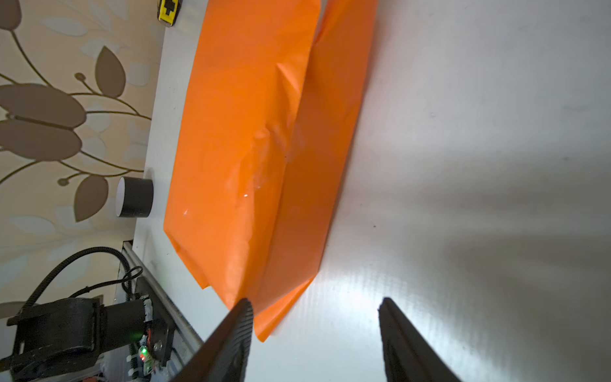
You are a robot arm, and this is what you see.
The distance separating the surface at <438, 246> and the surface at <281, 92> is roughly 122 mm.
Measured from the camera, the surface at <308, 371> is 179 mm away.
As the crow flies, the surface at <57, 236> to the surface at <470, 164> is 809 mm.
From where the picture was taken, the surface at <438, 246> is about 126 mm away.
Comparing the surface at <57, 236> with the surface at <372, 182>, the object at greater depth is the surface at <57, 236>.
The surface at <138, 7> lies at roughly 591 mm from the camera.
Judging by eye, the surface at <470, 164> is 119 mm from the camera.
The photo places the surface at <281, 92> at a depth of 120 mm.
